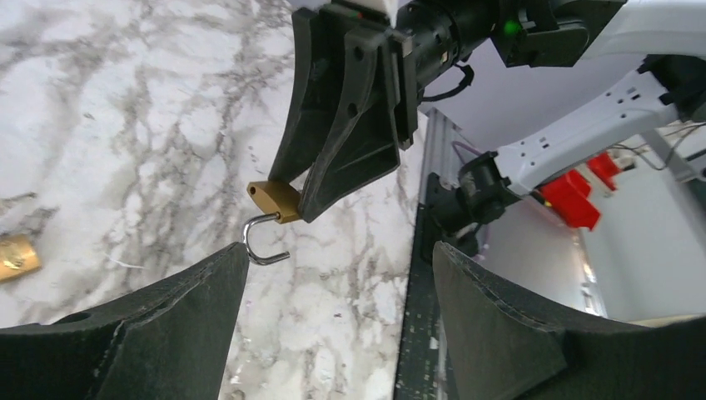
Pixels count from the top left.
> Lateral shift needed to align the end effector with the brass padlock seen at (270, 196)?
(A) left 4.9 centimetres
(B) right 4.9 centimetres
(A) left 4.9 centimetres
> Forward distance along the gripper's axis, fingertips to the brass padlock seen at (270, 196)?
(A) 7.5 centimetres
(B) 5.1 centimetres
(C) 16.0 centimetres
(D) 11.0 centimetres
(A) 7.5 centimetres
